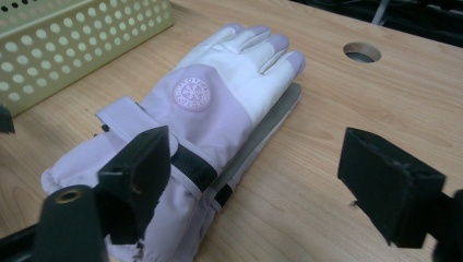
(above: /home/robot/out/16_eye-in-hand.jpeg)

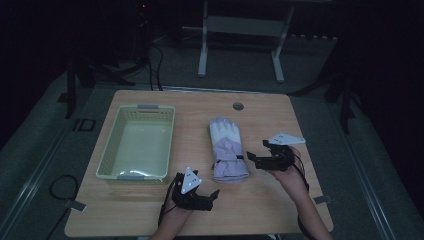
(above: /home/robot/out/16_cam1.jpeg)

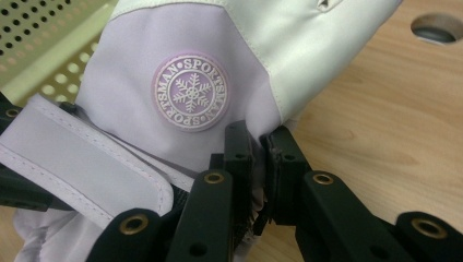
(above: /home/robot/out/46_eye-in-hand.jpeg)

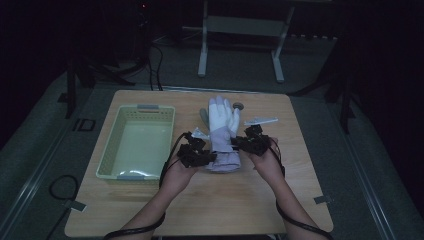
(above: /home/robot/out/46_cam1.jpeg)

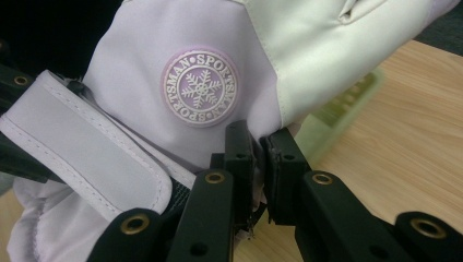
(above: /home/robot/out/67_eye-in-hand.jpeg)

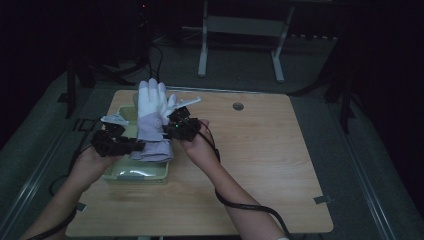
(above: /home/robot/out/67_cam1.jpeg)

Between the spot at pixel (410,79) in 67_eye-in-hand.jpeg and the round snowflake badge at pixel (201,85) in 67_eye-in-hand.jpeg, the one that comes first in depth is the round snowflake badge at pixel (201,85) in 67_eye-in-hand.jpeg.
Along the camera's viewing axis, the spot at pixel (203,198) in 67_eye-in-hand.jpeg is 6 cm out.
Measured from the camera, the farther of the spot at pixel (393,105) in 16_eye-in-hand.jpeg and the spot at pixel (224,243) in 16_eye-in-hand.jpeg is the spot at pixel (393,105) in 16_eye-in-hand.jpeg.
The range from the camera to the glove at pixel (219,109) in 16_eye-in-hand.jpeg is 18 cm.
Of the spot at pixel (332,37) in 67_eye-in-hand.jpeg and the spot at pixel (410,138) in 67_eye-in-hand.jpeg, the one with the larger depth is the spot at pixel (410,138) in 67_eye-in-hand.jpeg.
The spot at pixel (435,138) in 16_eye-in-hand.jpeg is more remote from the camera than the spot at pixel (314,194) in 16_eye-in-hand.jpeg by 3 cm.
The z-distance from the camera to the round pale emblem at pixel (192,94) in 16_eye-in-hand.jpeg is 18 cm.
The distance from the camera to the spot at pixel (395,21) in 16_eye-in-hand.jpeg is 146 cm.
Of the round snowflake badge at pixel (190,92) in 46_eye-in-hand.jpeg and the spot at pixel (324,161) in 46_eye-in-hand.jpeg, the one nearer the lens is the round snowflake badge at pixel (190,92) in 46_eye-in-hand.jpeg.
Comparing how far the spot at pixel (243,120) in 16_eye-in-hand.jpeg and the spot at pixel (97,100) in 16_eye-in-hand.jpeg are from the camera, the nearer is the spot at pixel (243,120) in 16_eye-in-hand.jpeg.
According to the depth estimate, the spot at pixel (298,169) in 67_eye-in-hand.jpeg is 8 cm from the camera.
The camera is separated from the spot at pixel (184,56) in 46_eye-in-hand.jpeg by 9 cm.
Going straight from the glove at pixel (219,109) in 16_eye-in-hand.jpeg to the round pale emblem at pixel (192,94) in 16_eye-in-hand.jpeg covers 2 cm.
